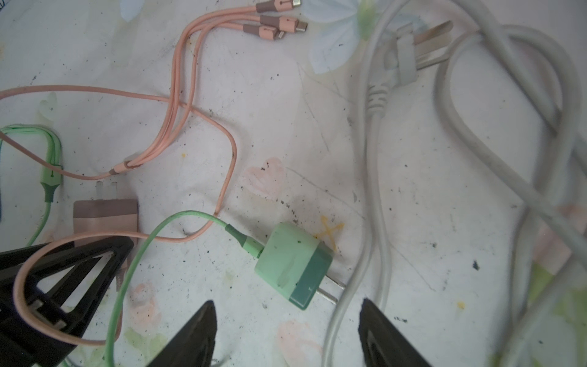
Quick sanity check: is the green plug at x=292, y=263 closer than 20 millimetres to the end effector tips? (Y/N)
N
